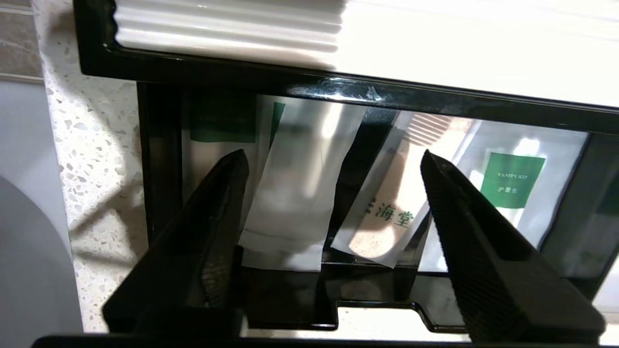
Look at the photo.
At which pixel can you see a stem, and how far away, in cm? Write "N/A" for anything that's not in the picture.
N/A
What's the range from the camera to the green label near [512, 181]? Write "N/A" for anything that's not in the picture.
~15.6 centimetres
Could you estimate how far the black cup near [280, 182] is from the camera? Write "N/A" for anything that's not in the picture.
N/A
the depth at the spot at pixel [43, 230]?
~80.9 centimetres
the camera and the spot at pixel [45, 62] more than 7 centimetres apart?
yes
